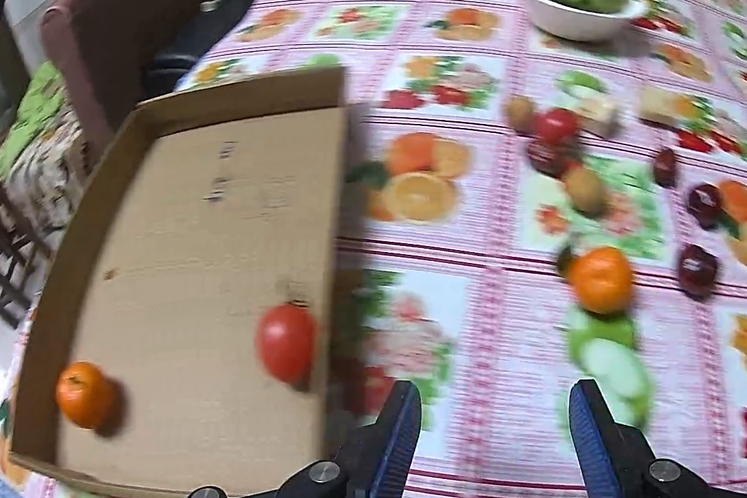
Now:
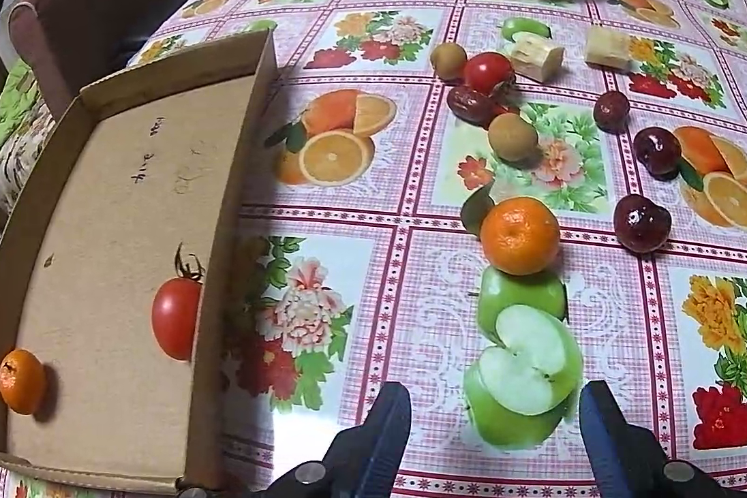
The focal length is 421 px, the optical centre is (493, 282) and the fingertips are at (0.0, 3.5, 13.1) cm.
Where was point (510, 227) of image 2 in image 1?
[597, 273]
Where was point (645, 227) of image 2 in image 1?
[701, 273]
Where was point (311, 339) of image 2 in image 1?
[417, 366]
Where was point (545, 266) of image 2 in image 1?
[622, 305]
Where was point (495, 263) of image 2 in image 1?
[582, 303]
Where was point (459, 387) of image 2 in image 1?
[553, 409]
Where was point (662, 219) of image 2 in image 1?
[712, 265]
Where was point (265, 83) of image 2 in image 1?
[346, 120]
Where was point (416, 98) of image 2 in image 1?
[491, 146]
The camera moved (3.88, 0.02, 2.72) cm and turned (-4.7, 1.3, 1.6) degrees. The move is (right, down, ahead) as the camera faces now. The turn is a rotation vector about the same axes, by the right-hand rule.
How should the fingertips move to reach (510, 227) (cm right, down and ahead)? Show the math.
Same point in image 1: (597, 273)
Lens distortion: small
Corrected for the turn = (597, 273) rotated by (4.7, -1.3, -1.6) degrees = (587, 236)
Disparity in x = 587 − 510 = 77 px
Pixels from centre = 587 − 493 = 94 px
Depth = (focal length × move right − pixels from centre × move ahead) / disparity = (421 × 3.88 − 94 × 2.72) / 77 = (1633.48 − 255.68) / 77 = 1377.8 / 77 = 17.9 cm
Right of the camera = (x − centre x) × depth / focal length = (510 − 493) × 17.9 / 421 = 0.7 cm
Down from the camera = (y − centre y) × depth / focal length = (227 − 282) × 17.9 / 421 = -2.3 cm
From the fingertips = (right, down, depth) − fingertips = (0.7, -2.3, 17.9) − (0.0, 3.5, 13.1) = (0.7, -5.8, 4.8) cm
Is that point where the fingertips would close? no
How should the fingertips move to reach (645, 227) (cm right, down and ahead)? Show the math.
Same point in image 1: (701, 273)
Lens distortion: too large to triangulate
Depth by eye ≈ 18.7 cm
Right of the camera ≈ 7.1 cm
Down from the camera ≈ -2.6 cm
From the fingertips = (right, down, depth) − fingertips = (7.1, -2.6, 18.7) − (0.0, 3.5, 13.1) = (7.1, -6.1, 5.6) cm
Is that point where the fingertips would close? no
